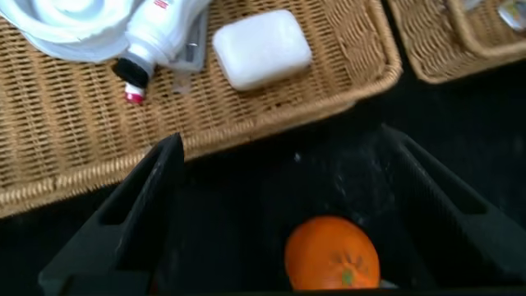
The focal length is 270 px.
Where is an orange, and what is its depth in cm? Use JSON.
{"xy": [331, 256], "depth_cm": 18.6}
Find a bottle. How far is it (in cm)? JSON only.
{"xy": [159, 25], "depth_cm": 19.5}
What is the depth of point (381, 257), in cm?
26.3
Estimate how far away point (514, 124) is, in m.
0.322
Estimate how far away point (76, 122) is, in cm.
22.5
